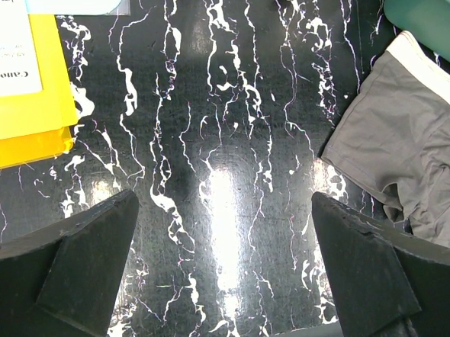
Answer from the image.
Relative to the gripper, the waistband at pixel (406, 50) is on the right.
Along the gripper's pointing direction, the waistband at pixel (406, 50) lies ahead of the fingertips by 11.4 inches.
